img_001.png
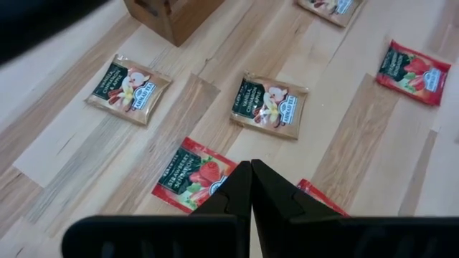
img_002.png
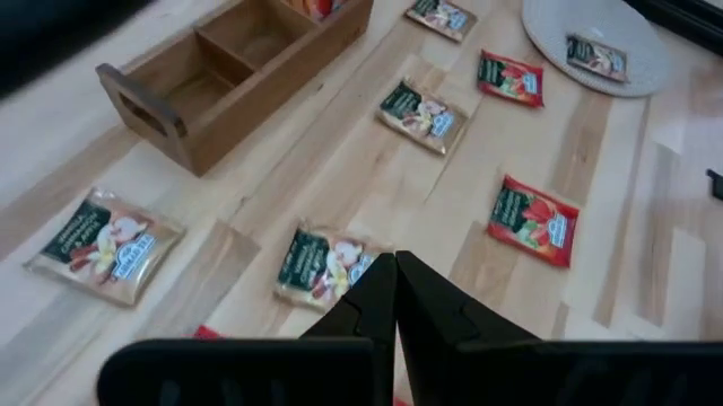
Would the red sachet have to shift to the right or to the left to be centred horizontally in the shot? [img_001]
left
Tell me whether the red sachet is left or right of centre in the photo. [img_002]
right
